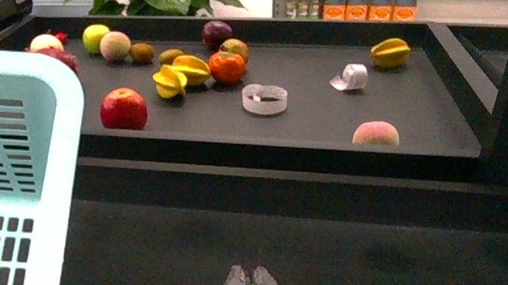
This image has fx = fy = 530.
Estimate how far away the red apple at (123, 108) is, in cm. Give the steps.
Actual size ≈ 9.2 cm
Edges: (100, 108), (147, 108)
Size in pixels = 147 − 100 = 47 px
Depth = focal length × actual size / size in pixels = 530 × 9.2 / 47 = 103.7 cm
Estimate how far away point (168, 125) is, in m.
1.102
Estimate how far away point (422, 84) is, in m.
1.251
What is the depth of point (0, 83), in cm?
34.5
